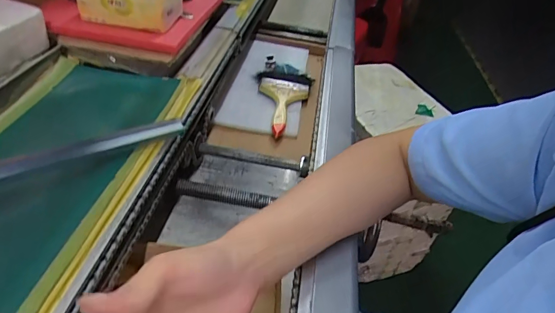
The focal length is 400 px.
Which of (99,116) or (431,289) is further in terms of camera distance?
(431,289)

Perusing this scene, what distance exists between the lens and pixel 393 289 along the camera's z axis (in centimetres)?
106.7

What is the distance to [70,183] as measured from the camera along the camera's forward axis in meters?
0.38

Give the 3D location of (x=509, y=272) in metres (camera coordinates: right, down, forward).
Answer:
(0.144, 0.072, 0.248)

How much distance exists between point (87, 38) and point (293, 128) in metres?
0.35

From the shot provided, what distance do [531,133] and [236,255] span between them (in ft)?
0.70

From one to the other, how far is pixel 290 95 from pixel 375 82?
524 mm

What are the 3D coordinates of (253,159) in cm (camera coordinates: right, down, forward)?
(-3.5, 0.4, 58.5)

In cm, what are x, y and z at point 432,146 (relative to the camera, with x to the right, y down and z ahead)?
(13.4, -0.9, 34.4)

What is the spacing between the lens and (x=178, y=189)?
0.52 meters

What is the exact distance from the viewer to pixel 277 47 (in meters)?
0.93

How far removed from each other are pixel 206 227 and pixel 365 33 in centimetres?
186.4

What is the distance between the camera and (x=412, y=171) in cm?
36.5

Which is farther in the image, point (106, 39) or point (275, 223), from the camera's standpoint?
point (106, 39)

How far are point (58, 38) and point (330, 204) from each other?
506 mm

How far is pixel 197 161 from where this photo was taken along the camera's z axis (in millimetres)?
576

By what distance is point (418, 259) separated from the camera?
1.30 meters

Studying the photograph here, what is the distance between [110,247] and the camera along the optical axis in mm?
346

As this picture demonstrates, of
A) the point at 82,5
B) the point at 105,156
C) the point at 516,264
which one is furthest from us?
the point at 82,5

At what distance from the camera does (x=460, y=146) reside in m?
0.31

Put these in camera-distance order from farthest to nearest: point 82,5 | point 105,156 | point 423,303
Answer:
1. point 423,303
2. point 82,5
3. point 105,156

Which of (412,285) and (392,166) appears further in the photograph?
(412,285)

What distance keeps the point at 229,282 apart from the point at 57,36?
0.52 m
